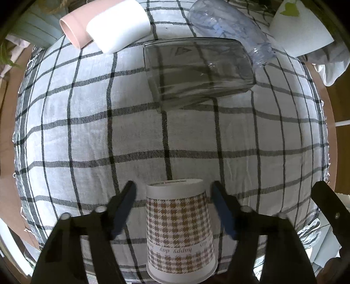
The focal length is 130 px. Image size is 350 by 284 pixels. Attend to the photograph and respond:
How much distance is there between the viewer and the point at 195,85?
9.0cm

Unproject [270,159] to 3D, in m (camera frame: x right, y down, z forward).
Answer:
(0.134, 0.016, 0.150)

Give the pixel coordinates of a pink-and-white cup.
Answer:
[109,24]

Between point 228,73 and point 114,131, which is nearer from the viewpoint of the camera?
point 228,73

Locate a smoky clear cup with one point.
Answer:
(197, 72)

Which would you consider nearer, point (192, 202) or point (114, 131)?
point (192, 202)

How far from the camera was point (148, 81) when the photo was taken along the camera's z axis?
0.452ft

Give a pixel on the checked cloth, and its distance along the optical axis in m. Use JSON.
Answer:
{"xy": [87, 135], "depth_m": 0.133}

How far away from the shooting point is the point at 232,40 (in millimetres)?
81

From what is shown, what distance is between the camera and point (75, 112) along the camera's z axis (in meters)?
0.131

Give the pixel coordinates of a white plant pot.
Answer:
(300, 26)

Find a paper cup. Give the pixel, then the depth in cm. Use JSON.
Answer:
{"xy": [180, 231], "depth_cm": 8.3}

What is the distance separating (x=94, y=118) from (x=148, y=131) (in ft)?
0.221

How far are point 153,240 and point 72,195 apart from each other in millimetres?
120

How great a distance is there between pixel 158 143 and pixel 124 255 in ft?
0.529

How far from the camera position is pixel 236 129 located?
0.481ft

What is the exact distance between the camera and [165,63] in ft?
0.260

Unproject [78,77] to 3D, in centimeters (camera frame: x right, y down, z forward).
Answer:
(-13.1, -9.7, 13.2)

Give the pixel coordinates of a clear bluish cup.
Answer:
(230, 28)

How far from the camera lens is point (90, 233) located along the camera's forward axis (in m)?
0.053

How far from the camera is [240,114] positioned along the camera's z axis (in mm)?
148

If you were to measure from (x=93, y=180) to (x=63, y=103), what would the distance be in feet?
0.374

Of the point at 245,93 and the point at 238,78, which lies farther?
the point at 245,93
